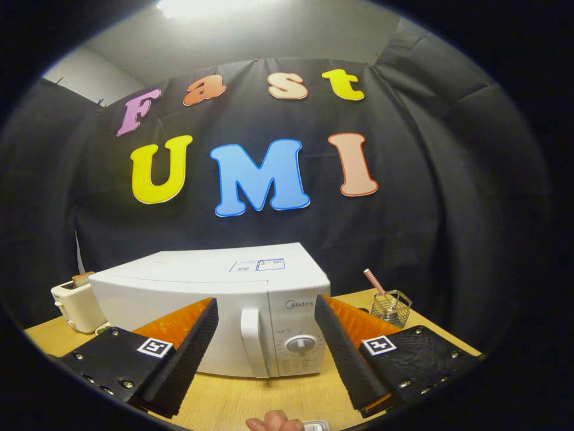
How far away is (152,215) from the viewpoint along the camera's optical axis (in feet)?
2.065

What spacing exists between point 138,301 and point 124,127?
3.287ft

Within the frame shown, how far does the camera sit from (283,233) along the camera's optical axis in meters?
0.654

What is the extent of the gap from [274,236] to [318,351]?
468mm

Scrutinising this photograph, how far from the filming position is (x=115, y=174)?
2.034ft

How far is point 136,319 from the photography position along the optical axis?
19.4 cm

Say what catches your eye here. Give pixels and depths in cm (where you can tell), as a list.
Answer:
- toaster (74, 305)
- black cloth wall (406, 197): 63.6 cm
- bright lamp (197, 7)
- small wire basket (391, 307)
- white microwave (229, 315): 20.4 cm
- wooden table (238, 401)

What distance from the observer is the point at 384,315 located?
0.350m

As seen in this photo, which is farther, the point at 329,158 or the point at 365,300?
the point at 329,158

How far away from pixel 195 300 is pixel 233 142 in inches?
24.94

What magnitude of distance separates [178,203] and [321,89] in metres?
0.828

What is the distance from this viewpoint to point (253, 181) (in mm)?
654

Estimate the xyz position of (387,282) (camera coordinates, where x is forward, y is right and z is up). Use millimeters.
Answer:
(644, 392, -286)

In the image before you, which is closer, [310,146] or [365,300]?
[365,300]

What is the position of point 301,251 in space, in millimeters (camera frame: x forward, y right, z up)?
(382, 30, -82)

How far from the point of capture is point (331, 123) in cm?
69.0

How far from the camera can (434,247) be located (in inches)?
22.53

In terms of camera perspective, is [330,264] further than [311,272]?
Yes
